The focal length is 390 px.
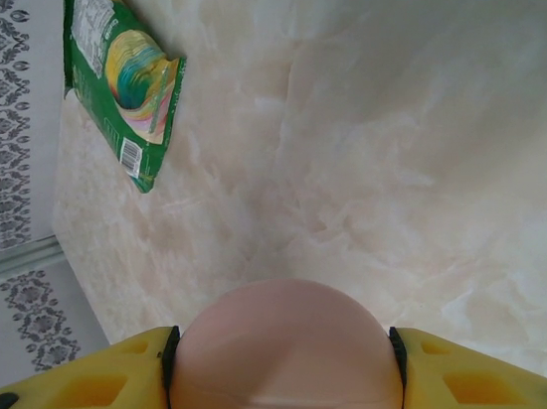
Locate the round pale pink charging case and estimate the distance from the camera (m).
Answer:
[285, 399], 0.068 m

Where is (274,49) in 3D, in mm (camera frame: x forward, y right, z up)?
(208, 1, 83)

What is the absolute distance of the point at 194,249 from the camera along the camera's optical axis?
0.340m

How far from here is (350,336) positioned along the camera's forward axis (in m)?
0.074

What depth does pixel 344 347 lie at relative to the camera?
72 millimetres

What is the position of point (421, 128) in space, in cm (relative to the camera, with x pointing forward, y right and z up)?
(16.2, 6.2, 3.2)

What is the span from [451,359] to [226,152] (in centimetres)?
21.4

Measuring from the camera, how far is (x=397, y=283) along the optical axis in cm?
19.4

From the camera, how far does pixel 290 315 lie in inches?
2.98

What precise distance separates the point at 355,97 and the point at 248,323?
135 millimetres

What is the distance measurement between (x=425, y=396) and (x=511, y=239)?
0.105 metres

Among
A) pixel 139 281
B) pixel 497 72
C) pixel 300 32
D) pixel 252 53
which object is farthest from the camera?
pixel 139 281

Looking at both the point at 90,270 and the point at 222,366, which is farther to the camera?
the point at 90,270

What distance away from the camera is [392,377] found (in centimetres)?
7.4

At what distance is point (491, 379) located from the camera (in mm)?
68

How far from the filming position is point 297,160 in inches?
8.65

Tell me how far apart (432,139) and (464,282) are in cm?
6.4

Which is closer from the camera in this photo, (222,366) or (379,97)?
(222,366)
